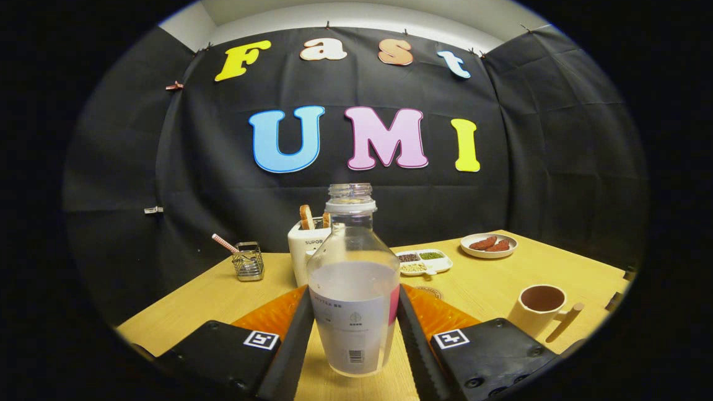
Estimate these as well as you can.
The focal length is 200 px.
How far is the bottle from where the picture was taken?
102 mm

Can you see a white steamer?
no

